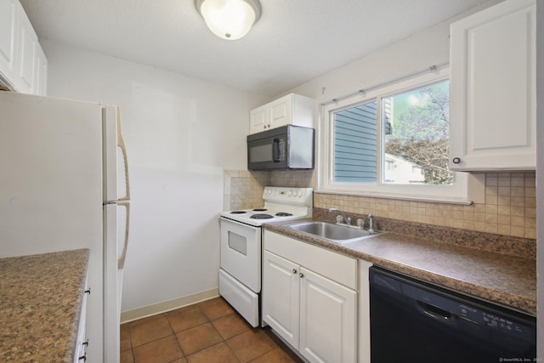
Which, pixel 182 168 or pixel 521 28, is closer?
pixel 521 28

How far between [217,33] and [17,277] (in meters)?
1.52

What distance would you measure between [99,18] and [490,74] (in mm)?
2208

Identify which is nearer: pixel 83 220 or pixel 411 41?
pixel 83 220

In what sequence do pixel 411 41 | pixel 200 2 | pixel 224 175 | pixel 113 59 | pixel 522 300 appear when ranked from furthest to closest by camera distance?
pixel 224 175 > pixel 113 59 > pixel 411 41 > pixel 200 2 > pixel 522 300

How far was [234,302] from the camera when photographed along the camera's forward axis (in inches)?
90.7

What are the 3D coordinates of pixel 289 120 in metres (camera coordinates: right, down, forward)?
(0.17, -0.58, 2.33)

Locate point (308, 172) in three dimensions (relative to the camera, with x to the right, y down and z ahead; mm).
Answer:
(387, -98, 2564)

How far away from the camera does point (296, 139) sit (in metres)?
2.34

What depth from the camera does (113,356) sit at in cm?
127

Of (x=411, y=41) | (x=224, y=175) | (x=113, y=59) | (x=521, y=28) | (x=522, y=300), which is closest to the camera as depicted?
(x=522, y=300)

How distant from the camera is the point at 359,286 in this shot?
1.29 m

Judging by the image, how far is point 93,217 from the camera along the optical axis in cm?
121

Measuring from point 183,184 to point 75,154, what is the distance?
1.26m

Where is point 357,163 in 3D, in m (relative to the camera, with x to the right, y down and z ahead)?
(0.79, -0.16, 2.26)

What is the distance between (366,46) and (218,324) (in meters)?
2.58

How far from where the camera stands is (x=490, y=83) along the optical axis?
109 cm

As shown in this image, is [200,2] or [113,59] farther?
[113,59]

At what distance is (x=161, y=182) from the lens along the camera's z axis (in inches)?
90.5

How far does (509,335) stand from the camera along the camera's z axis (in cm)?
80

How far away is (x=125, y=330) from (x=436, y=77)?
3035 millimetres

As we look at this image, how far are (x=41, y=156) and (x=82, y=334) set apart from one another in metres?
0.79

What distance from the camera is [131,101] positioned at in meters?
2.15
